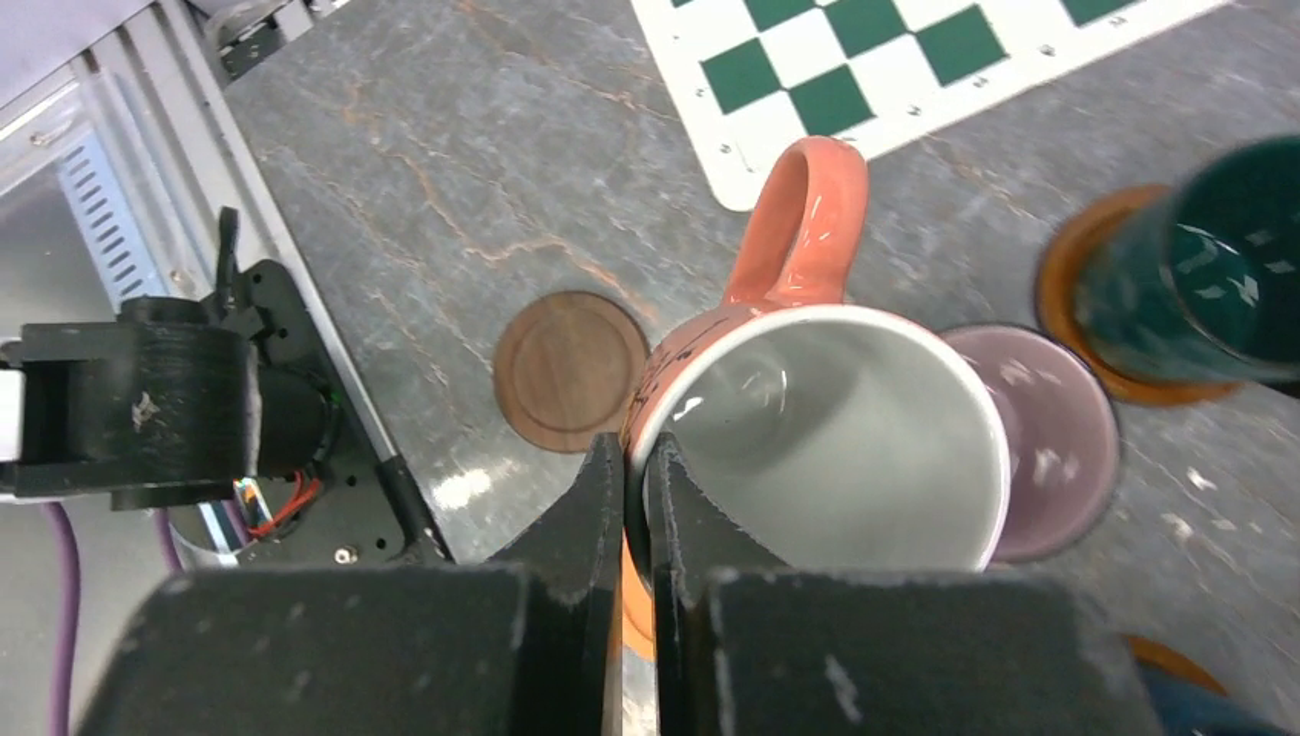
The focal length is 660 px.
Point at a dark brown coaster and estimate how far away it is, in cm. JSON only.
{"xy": [571, 356], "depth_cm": 36.7}
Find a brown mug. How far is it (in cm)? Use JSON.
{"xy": [828, 413], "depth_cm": 18.3}
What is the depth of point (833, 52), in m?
0.366
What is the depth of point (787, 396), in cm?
19.7
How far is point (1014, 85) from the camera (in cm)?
34.8
